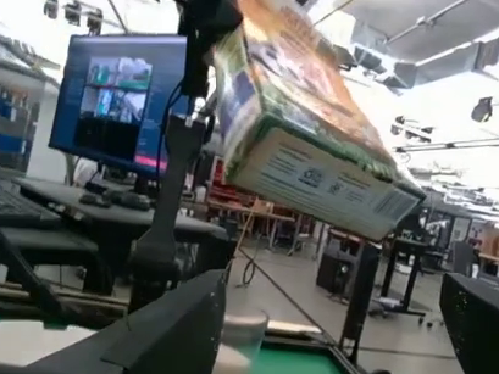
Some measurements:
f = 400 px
<question>If the cup were removed, would the number of items to the right of the gripper, from the camera's view, go down?</question>
<answer>no</answer>
<question>Counting everything to the gripper's left as seen by the camera, is the cup one of the things counted?</question>
<answer>yes</answer>
